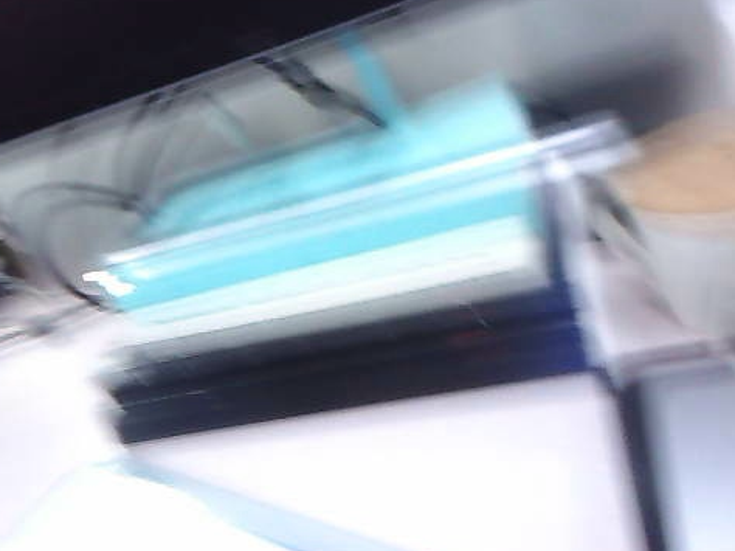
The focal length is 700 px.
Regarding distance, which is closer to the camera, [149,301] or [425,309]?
[425,309]

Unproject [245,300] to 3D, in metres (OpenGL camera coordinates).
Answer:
(-0.072, -0.015, -0.413)

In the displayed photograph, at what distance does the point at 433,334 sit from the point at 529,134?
11.9cm

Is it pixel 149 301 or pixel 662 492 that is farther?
pixel 149 301

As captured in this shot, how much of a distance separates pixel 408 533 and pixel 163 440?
0.188 m

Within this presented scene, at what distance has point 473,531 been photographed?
0.292m

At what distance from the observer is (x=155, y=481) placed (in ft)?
1.269

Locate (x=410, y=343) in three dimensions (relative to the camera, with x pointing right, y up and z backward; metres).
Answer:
(0.023, -0.037, -0.378)

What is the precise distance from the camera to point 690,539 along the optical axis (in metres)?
0.238

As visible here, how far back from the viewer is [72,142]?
630 millimetres

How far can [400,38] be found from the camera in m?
0.537

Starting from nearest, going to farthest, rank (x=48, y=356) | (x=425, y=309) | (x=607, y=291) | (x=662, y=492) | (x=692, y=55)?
(x=662, y=492) → (x=425, y=309) → (x=607, y=291) → (x=692, y=55) → (x=48, y=356)

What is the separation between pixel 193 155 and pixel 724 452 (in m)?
0.467

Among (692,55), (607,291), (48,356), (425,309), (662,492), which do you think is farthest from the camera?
(48,356)

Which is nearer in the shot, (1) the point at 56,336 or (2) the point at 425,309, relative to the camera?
(2) the point at 425,309

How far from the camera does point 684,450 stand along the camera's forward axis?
0.891 feet

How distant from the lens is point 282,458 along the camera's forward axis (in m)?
0.373

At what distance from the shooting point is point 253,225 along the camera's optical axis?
0.411 metres

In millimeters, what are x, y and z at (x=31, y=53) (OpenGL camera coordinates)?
(-202, 134, -424)

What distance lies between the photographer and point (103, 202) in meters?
0.659

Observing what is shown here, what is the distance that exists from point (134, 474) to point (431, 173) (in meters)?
0.242

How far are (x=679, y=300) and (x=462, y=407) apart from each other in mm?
119

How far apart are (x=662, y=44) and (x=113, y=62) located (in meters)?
0.369
